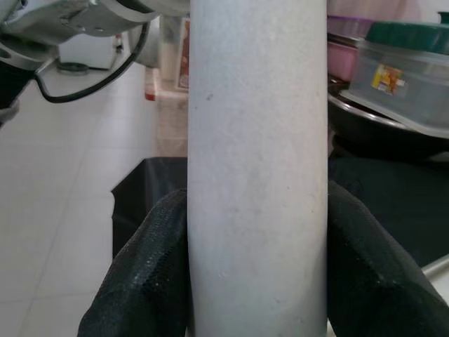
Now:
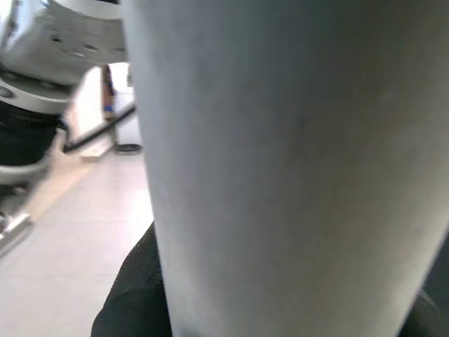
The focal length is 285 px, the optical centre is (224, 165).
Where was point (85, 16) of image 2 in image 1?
out of view
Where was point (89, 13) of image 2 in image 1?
out of view
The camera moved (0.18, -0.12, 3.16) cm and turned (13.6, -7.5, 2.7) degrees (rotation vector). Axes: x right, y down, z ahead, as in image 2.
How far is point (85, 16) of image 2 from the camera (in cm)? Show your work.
Same point in image 1: out of view, so can't triangulate
Depth ≈ 13.3 cm
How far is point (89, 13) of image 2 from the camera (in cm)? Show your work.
Same point in image 1: out of view, so can't triangulate
Depth ≈ 13.2 cm
